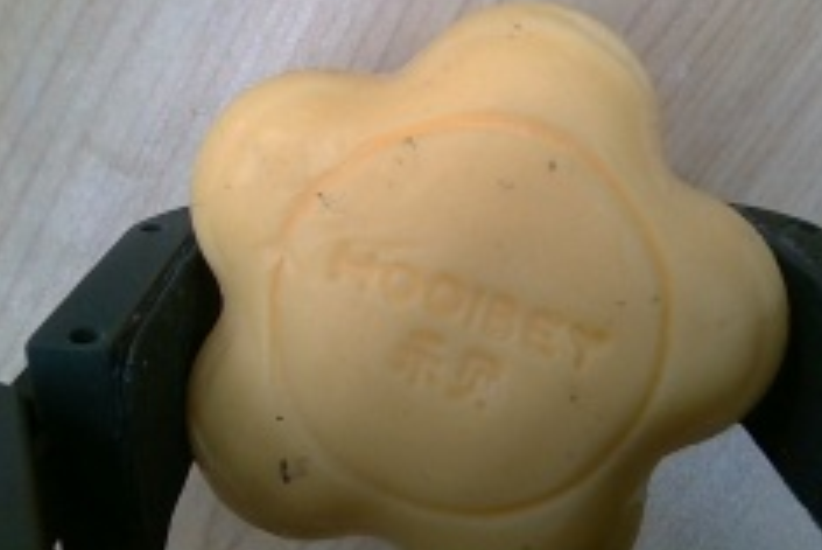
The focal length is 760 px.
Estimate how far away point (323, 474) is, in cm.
6.5
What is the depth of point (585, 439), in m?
0.063
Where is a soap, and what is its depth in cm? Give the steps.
Pixel: (498, 327)
Edge pixels: (214, 485), (669, 170)
Apparent span = √((669 - 214)² + (485 - 170)²) = 553 px
Physical span ≈ 5.0 cm
Distance = focal length × physical span / apparent span = 760 × 5.0 / 553 = 6.9 cm
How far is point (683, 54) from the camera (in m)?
0.104
